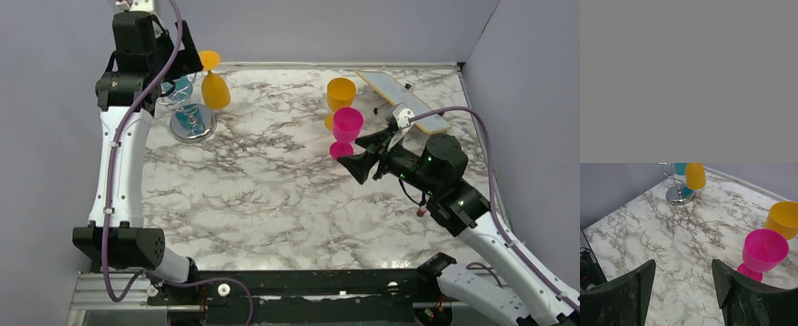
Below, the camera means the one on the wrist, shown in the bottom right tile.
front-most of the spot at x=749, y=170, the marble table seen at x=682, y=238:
the marble table seen at x=682, y=238
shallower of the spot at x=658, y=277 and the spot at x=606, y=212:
the spot at x=658, y=277
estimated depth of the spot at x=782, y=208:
0.331 metres
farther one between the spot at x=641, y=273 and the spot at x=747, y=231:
the spot at x=747, y=231
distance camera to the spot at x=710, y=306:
0.375 metres
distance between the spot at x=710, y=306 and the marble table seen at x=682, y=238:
0.262 metres
